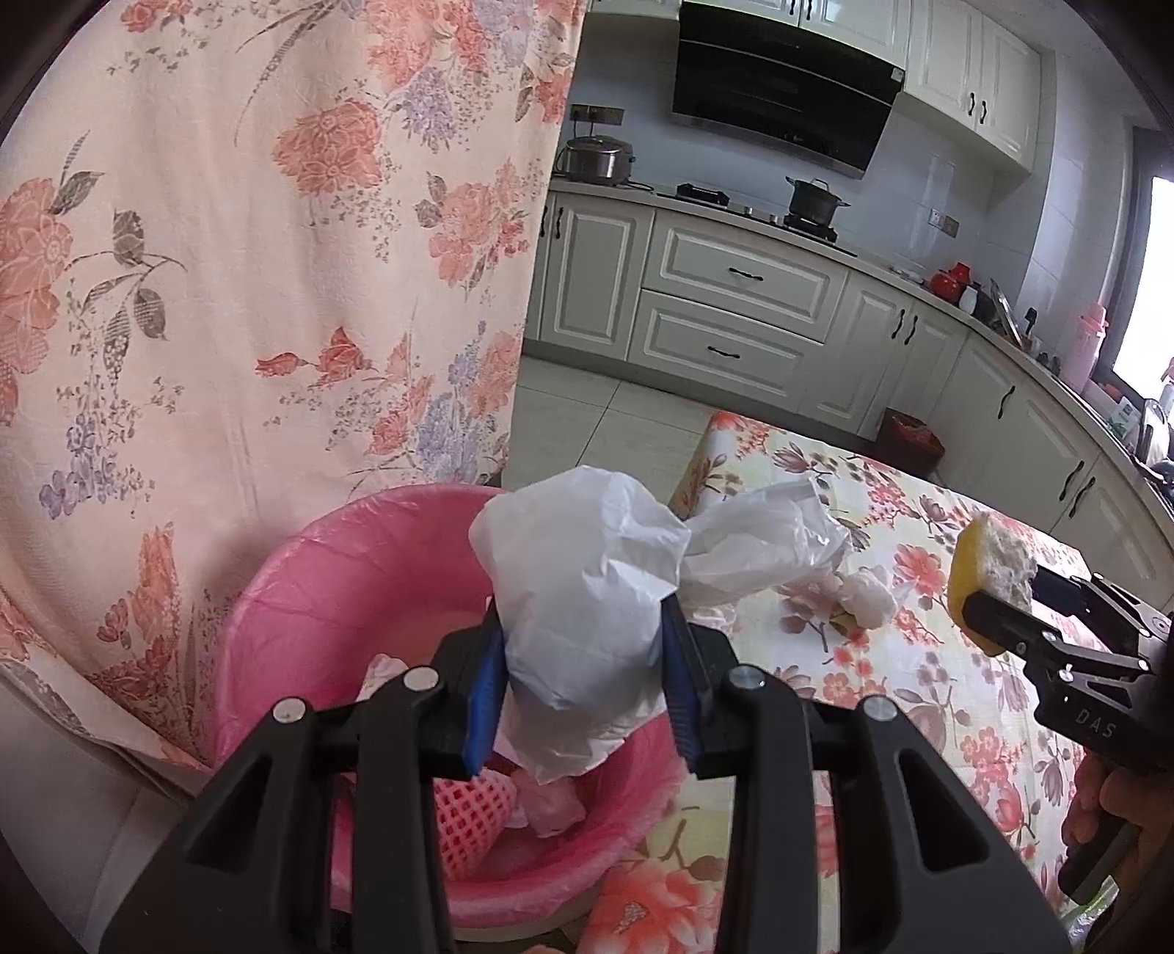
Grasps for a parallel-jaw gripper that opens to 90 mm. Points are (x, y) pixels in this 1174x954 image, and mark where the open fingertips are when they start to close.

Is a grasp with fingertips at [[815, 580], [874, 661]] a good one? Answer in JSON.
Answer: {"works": false, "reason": "slips"}

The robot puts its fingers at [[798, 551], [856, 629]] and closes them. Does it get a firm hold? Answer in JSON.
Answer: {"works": false, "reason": "slips"}

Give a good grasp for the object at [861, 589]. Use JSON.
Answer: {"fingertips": [[841, 576], [895, 630]]}

